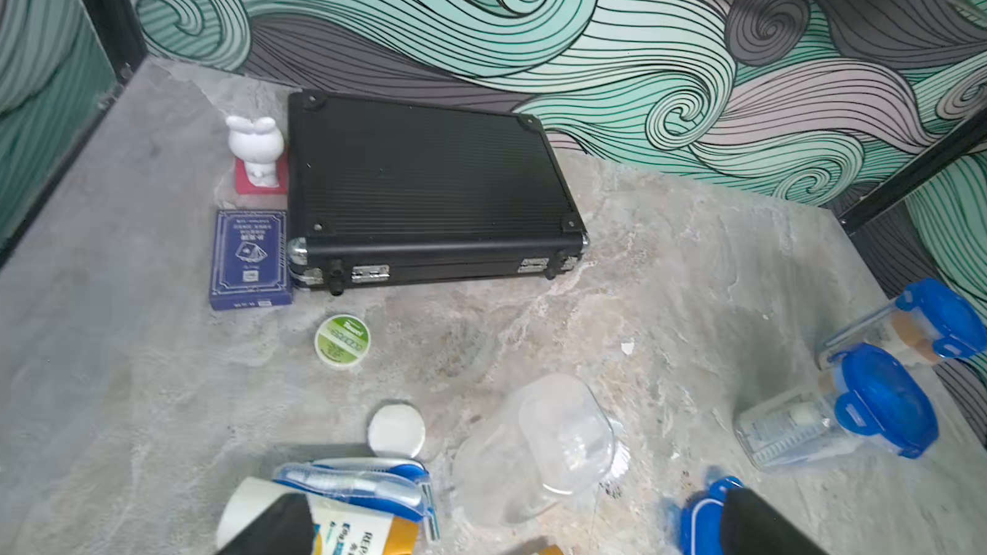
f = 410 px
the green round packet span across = 46 millimeters
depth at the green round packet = 365 millimeters
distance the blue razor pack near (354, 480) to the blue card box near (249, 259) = 205 millimeters
